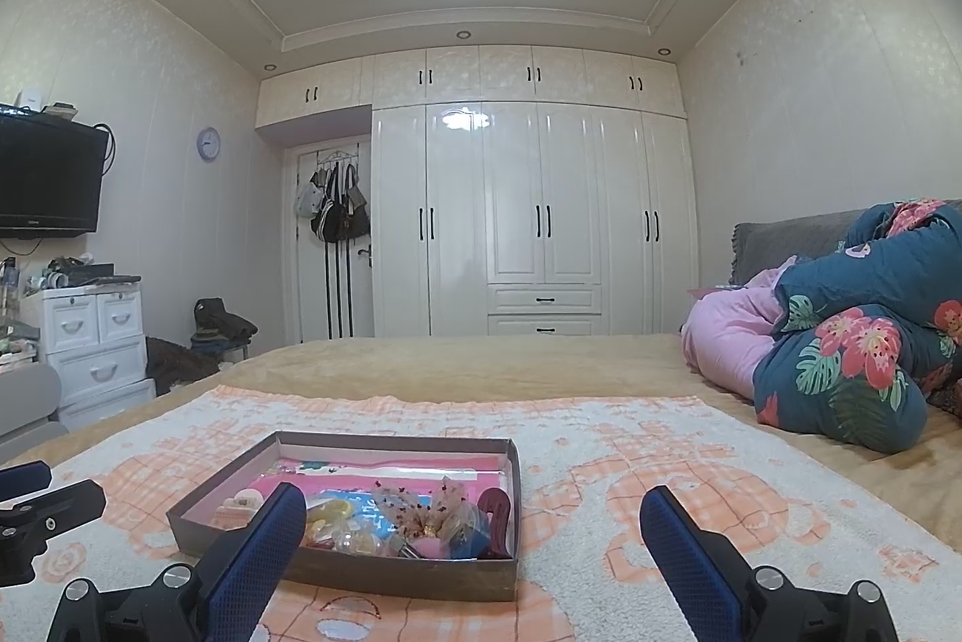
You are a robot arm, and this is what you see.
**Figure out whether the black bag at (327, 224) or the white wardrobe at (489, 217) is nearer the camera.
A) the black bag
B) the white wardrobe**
B)

